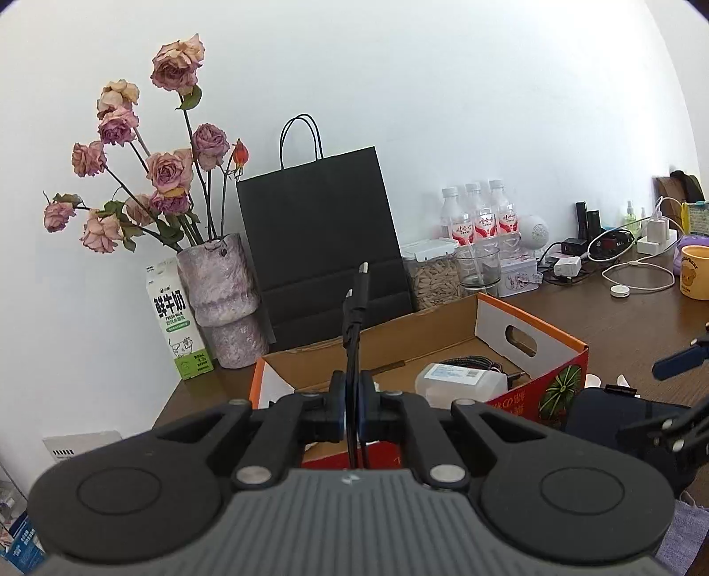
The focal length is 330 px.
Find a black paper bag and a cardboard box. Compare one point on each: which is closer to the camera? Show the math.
Black paper bag: pixel (318, 219), depth ≈ 55.9 cm
Cardboard box: pixel (481, 324), depth ≈ 46.8 cm
Comparison: 46.8 < 55.9
Closer to the camera: cardboard box
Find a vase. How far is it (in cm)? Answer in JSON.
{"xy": [215, 273], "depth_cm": 54.0}
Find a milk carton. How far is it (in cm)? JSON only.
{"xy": [168, 298], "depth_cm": 56.3}
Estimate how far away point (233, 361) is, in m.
0.60
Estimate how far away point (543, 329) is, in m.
0.33
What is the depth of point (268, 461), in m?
0.06
